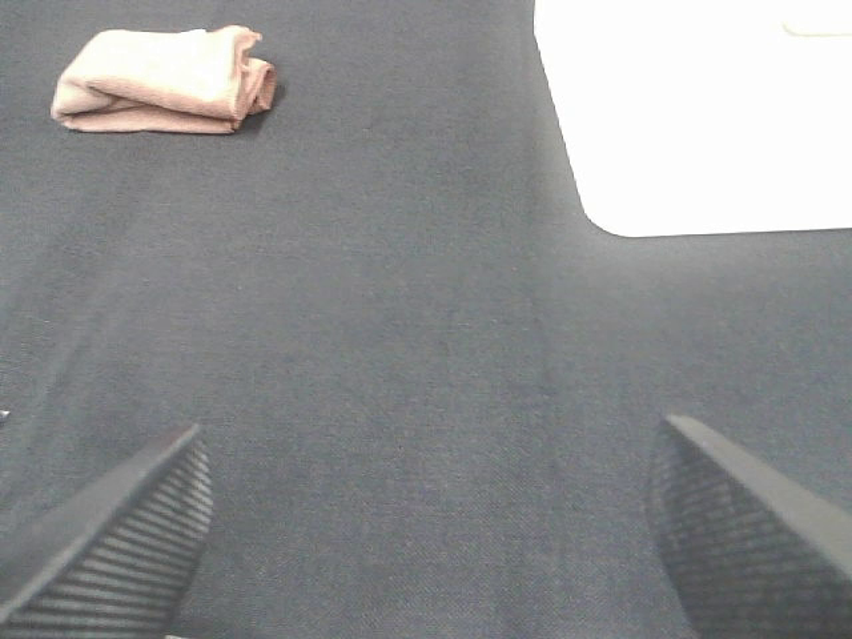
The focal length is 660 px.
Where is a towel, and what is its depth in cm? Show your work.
Location: (135, 80)
Opposite edges: (163, 33), (163, 131)
Apparent span = 131 − 33 = 98 px
True span ≈ 8.7 cm
Depth = focal length × true span / apparent span = 660 × 8.7 / 98 = 58.6 cm
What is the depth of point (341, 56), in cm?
62.7
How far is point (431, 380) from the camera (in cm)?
40.5
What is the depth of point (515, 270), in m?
0.458
